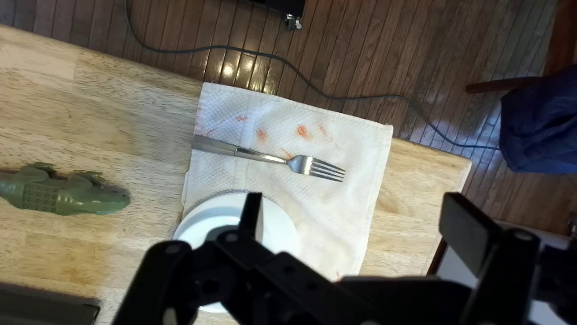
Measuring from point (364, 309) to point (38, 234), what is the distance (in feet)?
1.611

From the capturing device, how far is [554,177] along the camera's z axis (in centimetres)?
176.9

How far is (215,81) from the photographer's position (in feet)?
4.266

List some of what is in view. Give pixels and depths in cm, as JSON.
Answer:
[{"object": "studded panel", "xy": [42, 197], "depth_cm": 35.9}]

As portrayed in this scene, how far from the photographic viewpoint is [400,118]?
1.513 metres

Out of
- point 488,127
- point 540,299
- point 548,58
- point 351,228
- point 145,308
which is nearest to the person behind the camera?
point 145,308

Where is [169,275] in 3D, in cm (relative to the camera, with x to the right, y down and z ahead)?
(-3.5, 3.2, 9.5)

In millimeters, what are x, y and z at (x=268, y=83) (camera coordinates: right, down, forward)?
(-92, -332, 1344)

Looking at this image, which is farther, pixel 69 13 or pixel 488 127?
pixel 488 127

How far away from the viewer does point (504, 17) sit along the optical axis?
148.1 cm

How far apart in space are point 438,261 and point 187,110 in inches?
65.18

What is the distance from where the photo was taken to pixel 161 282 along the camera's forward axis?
9.2 centimetres

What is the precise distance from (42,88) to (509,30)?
1.777 m

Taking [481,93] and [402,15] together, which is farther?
[481,93]

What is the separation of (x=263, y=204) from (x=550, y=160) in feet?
3.447

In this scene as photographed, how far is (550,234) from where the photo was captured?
1837 millimetres

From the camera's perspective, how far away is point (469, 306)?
0.248ft

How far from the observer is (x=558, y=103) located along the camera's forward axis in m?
0.956
